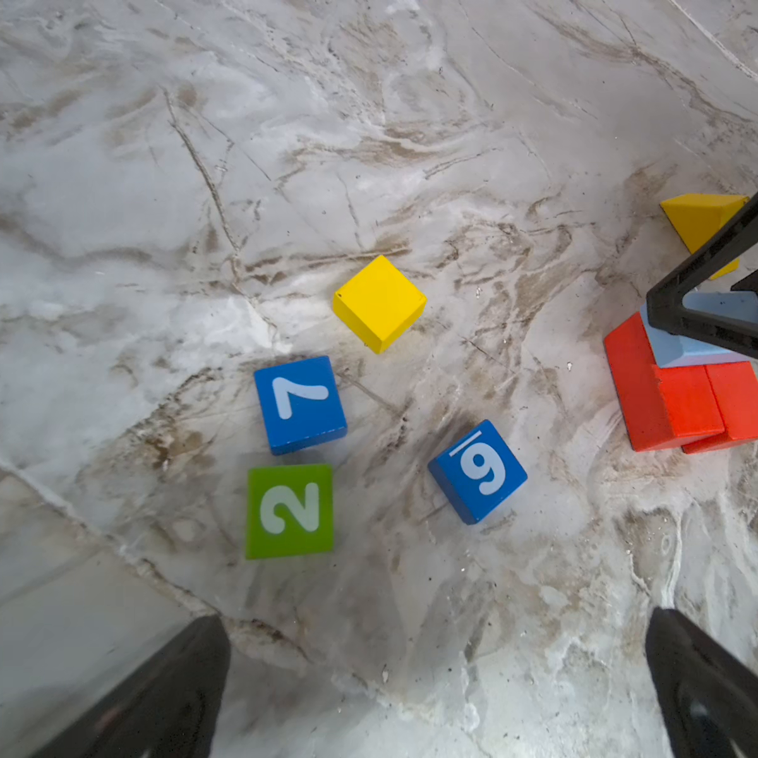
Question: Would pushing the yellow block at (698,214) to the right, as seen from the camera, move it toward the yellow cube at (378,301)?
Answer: No.

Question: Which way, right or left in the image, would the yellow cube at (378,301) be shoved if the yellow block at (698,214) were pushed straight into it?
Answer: Left.

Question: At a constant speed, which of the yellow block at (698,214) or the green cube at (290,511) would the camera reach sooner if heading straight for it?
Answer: The green cube.

